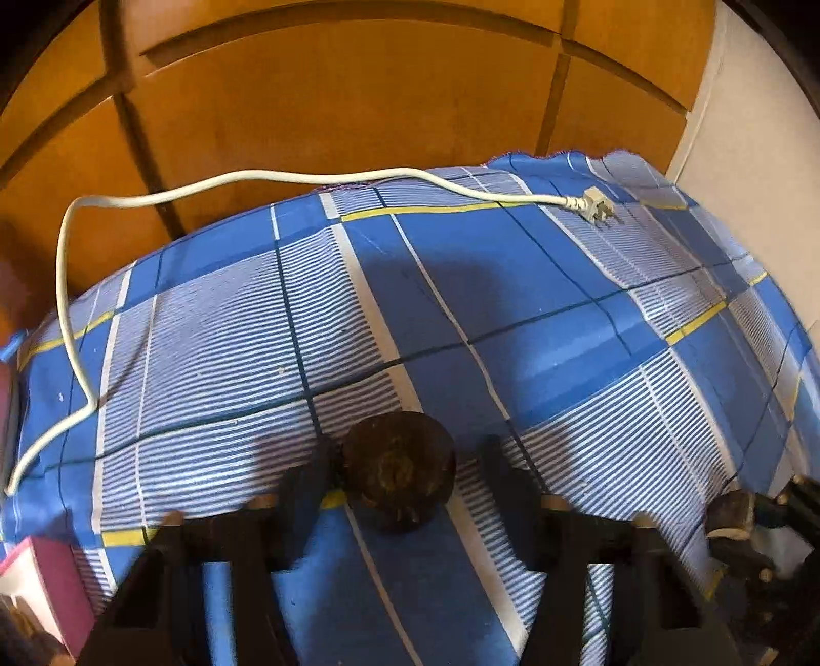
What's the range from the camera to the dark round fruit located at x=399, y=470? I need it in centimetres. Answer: 10.0 cm
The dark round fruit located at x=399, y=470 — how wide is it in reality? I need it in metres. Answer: 0.039 m
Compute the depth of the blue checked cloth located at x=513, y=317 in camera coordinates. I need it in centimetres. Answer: 16.1 cm
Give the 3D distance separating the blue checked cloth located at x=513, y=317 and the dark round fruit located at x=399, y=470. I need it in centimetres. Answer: 10.3 cm
